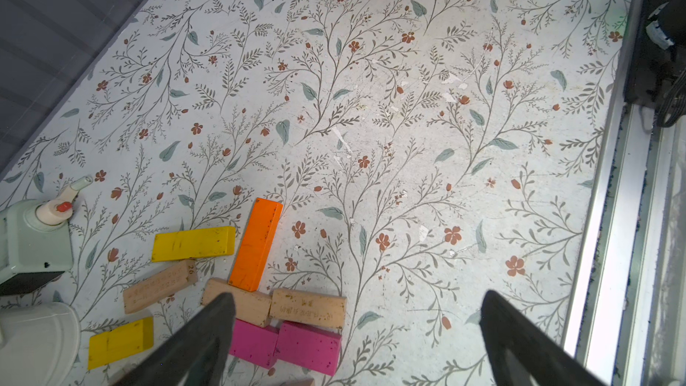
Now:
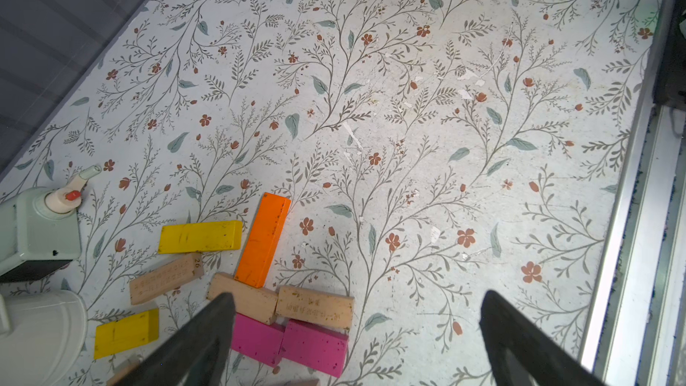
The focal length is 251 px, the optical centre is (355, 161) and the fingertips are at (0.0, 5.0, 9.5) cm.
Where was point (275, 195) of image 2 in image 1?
[267, 200]
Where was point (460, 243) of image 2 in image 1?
[447, 241]
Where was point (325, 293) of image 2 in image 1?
[318, 294]
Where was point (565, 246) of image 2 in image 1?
[546, 239]
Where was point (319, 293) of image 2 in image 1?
[312, 294]
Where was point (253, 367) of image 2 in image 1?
[248, 370]
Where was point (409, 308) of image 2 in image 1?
[399, 306]
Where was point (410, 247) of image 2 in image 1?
[399, 246]
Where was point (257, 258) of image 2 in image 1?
[251, 263]
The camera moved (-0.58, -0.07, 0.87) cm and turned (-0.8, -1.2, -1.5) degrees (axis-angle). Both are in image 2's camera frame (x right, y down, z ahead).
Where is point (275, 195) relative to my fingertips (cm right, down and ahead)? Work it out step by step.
Same point in image 1: (267, 200)
Lens distortion: small
Corrected for the turn = (267, 200) rotated by (0.8, 1.2, 1.5) degrees = (272, 194)
Disparity in x = 272 - 275 = -3 px, too small to triangulate
Estimated depth ≈ 27.8 cm
Right of the camera ≈ -8.9 cm
Down from the camera ≈ 3.5 cm
Offset = (right, down, depth) - fingertips = (-8.9, 3.5, 27.8) - (0.0, 5.0, 9.5) = (-8.9, -1.5, 18.3) cm
Would the fingertips close on that exact spot? no
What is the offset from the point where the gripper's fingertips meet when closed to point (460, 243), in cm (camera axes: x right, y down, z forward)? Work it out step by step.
Same point in image 1: (447, 241)
Lens distortion: small, but non-square pixels can throw off triangulation
Estimated depth ≈ 25.1 cm
Right of the camera ≈ 10.5 cm
Down from the camera ≈ 7.7 cm
Offset = (right, down, depth) - fingertips = (10.5, 7.7, 25.1) - (0.0, 5.0, 9.5) = (10.5, 2.7, 15.6) cm
Would the fingertips close on that exact spot? no
